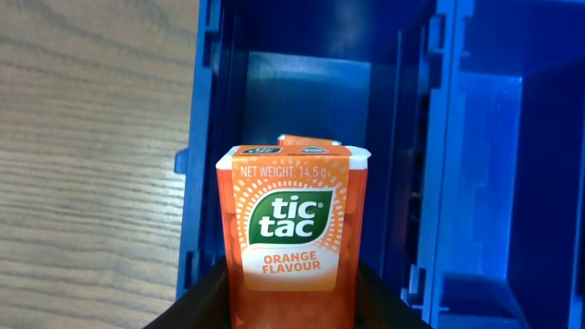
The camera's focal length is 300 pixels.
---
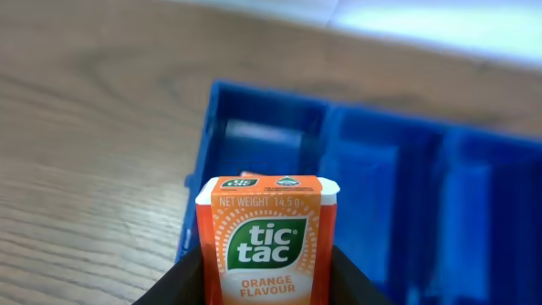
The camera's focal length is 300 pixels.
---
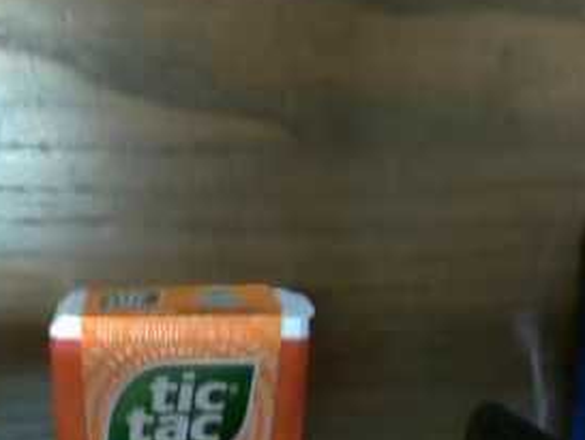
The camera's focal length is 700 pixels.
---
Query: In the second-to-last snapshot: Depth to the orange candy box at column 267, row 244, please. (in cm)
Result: 8.0
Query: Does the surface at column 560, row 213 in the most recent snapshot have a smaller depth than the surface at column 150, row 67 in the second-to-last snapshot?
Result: Yes.
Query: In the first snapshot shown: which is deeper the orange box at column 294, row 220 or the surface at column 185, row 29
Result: surface at column 185, row 29
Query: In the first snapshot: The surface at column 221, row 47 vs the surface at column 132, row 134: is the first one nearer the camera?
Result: Yes.
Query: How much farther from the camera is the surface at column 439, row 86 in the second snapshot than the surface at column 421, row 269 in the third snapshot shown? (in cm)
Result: 24.0
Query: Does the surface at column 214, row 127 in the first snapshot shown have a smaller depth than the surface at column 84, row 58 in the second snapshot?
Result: Yes.
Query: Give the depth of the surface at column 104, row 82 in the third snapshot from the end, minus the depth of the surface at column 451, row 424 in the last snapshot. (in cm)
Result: 5.4
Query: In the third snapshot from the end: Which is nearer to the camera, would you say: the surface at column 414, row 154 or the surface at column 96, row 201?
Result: surface at column 414, row 154
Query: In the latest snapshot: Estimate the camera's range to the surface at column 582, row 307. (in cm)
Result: 14.2
